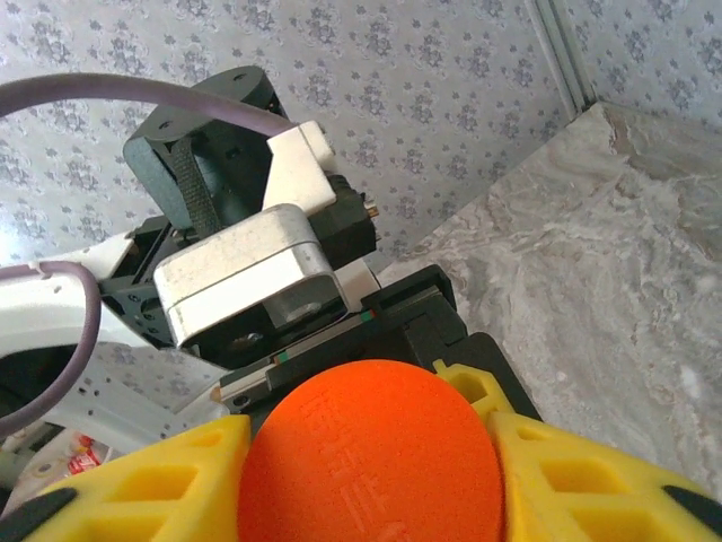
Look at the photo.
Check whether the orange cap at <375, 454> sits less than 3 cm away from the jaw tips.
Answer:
Yes.
